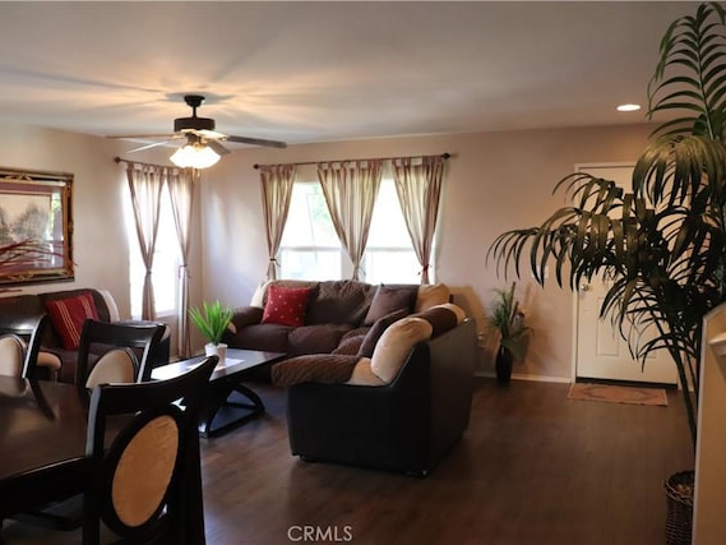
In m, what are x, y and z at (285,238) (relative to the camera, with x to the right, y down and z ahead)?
(-0.88, -0.39, 7.05)

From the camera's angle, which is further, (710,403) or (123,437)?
(710,403)

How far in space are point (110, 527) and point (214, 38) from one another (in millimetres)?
2202

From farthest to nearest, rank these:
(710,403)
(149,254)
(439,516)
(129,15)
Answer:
(149,254)
(439,516)
(129,15)
(710,403)

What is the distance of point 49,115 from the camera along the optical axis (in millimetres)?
4866

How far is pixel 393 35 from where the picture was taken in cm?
296

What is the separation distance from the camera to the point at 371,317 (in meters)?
5.87

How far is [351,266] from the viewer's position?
670cm

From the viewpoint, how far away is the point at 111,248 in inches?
242

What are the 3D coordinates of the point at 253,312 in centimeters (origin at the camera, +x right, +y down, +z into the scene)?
(-109, 39, 617)

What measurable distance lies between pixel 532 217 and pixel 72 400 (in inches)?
182

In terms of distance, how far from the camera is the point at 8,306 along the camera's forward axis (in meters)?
4.84

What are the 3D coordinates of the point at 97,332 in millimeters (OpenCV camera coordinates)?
(-1172, 265, 2731)

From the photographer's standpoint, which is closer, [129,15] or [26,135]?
[129,15]

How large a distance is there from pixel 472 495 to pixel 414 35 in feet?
7.81

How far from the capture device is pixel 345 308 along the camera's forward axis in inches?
242

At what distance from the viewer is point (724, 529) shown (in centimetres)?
230

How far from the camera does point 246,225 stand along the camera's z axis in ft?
23.4

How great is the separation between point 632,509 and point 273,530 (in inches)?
71.2

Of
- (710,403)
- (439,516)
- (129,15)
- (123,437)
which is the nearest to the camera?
(123,437)

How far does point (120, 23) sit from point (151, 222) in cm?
395

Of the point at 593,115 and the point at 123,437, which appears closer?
the point at 123,437

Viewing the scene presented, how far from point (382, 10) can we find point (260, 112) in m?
2.41
